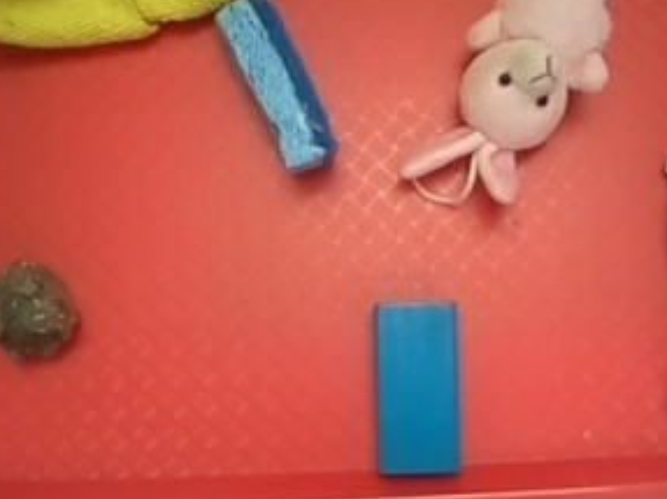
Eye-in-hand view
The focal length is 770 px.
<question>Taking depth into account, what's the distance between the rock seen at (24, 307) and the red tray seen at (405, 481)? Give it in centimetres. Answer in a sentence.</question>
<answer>I get 15.0 cm.</answer>
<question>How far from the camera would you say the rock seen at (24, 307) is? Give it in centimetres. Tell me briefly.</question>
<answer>Maybe 28.4 cm.</answer>
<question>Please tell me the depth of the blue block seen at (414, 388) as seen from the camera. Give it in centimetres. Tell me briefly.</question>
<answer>26.3 cm, roughly.</answer>
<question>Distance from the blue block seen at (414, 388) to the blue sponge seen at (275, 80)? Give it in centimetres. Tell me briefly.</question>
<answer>approx 11.8 cm</answer>
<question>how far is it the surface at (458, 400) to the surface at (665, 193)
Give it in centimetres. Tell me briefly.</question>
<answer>Just about 11.0 cm.</answer>
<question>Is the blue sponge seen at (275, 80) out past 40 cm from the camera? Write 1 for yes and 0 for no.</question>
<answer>0</answer>
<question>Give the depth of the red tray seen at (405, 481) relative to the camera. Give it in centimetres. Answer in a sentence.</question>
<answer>The camera is 26.4 cm from the red tray seen at (405, 481).</answer>
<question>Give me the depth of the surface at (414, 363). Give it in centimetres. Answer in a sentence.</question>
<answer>I'd estimate 26.5 cm.</answer>
